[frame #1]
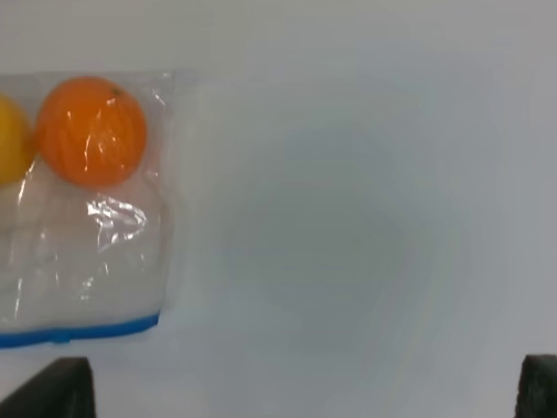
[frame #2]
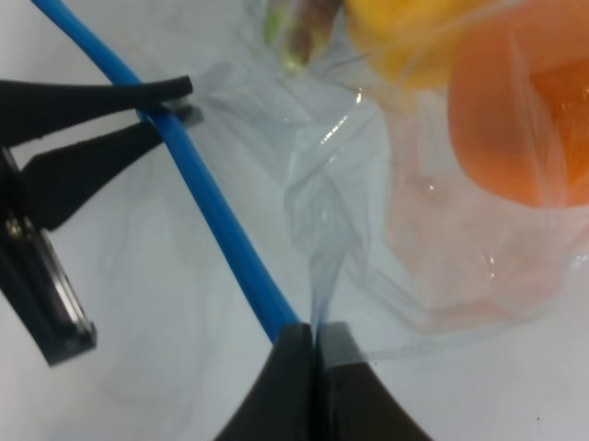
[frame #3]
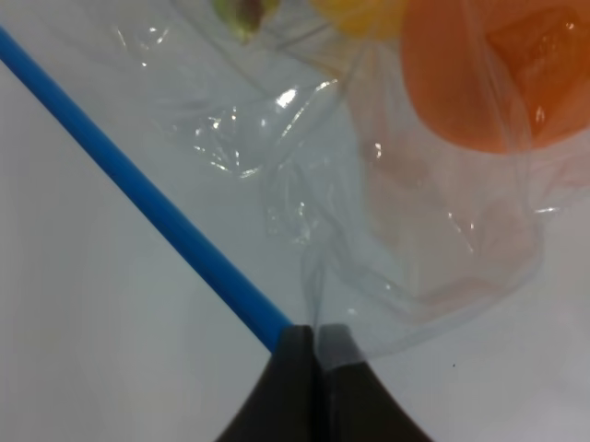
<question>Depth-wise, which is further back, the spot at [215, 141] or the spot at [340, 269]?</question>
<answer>The spot at [215, 141].</answer>
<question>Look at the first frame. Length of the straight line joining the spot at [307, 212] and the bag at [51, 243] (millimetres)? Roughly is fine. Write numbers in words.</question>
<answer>One hundred seventy-nine millimetres.</answer>
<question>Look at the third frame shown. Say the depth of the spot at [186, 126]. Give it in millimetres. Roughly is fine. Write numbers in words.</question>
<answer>Three hundred twenty-one millimetres.</answer>
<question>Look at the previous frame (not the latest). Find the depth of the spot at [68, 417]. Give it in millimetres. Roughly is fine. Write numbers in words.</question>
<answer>Four hundred millimetres.</answer>
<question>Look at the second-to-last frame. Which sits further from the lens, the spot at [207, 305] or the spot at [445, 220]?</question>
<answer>The spot at [207, 305].</answer>
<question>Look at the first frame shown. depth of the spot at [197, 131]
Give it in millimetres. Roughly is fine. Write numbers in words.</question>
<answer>Five hundred twenty-two millimetres.</answer>
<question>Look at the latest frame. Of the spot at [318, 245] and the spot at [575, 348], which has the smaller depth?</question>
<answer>The spot at [575, 348].</answer>
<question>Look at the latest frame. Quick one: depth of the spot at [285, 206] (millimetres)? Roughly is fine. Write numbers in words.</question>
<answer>Two hundred eighty-three millimetres.</answer>
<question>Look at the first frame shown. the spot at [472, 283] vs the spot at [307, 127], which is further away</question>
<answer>The spot at [307, 127].</answer>
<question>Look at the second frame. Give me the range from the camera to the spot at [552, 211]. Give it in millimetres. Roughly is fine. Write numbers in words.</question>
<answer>Two hundred thirty-four millimetres.</answer>
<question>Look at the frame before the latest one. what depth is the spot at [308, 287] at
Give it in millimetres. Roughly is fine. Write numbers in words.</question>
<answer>Two hundred ninety-six millimetres.</answer>
